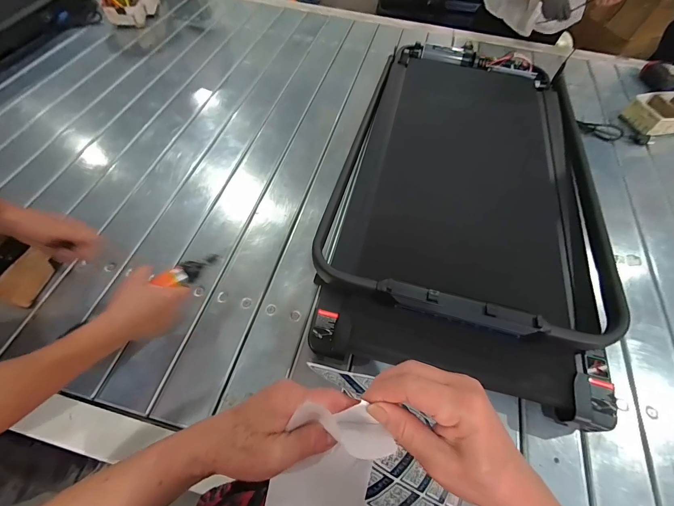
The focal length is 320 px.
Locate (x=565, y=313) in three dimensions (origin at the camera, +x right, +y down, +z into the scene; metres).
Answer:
(0.415, 0.109, 0.585)

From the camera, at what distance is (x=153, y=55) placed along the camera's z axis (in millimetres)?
1149

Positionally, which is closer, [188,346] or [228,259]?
[188,346]

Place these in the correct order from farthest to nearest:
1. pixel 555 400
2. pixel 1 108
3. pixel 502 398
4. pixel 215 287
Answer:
pixel 1 108, pixel 215 287, pixel 502 398, pixel 555 400

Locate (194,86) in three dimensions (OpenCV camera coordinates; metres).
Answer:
(-0.471, -0.551, 1.069)

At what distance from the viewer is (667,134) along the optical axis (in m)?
1.01

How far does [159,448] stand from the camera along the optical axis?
9.60 inches

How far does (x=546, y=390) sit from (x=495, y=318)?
0.14m

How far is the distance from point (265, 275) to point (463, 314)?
391mm

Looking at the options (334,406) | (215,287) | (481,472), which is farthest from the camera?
(215,287)

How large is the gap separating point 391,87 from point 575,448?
952 millimetres

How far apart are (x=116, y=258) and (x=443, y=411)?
0.73m

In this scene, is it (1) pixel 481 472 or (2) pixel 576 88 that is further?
(2) pixel 576 88

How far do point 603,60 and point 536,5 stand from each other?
13.42 inches

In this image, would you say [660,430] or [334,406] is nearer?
[334,406]

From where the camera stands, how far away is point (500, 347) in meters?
0.53

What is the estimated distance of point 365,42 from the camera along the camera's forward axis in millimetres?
1280

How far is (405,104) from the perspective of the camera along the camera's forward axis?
903mm

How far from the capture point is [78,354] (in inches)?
16.76

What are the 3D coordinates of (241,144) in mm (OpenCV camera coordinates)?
(-270, -309, 914)

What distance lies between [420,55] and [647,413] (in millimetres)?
1098

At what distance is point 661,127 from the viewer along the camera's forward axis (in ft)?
3.23

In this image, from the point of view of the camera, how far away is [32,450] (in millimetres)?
687
